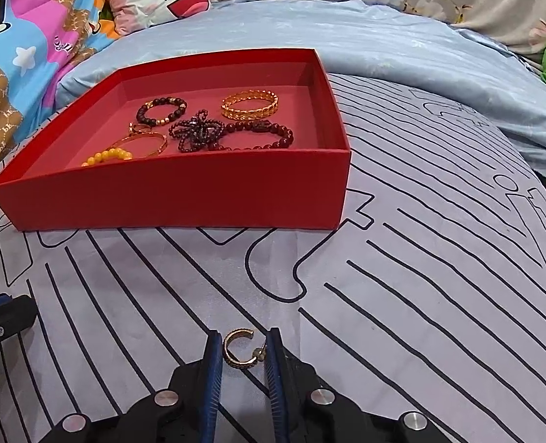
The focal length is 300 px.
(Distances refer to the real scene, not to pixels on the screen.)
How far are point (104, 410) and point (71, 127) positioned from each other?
26.2 cm

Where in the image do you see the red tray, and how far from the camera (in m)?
[165,192], 0.150 m

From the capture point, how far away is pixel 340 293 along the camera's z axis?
0.138 meters

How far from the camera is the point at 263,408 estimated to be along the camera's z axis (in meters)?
0.102

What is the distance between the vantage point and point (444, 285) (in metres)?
0.138

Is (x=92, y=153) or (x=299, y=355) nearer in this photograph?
(x=299, y=355)

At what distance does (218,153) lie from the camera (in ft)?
0.435

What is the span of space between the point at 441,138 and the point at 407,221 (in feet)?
0.456

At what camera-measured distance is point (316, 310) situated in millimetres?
133

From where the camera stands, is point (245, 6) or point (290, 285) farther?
point (245, 6)

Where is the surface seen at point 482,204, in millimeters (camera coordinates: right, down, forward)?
(151, -18, 182)

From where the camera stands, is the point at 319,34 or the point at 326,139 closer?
the point at 326,139

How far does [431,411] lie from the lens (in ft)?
0.312

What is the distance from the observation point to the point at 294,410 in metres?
0.066

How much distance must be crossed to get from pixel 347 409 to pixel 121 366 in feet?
0.341

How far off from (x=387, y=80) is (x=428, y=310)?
0.343 meters

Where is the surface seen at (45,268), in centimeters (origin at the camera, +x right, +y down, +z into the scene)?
(-14.6, 2.6, 15.5)

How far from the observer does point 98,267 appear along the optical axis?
0.155 metres
